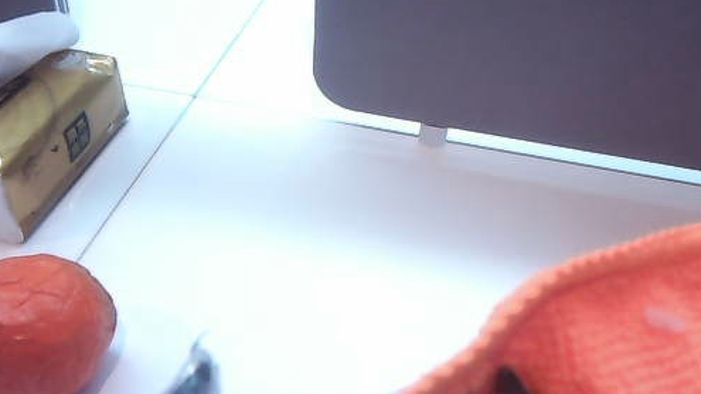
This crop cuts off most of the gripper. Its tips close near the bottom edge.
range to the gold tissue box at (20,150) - 0.378 m
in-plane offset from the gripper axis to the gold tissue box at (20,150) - left: 0.223 m, down: 0.114 m
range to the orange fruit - 0.278 m
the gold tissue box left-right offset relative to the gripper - left: 0.223 m
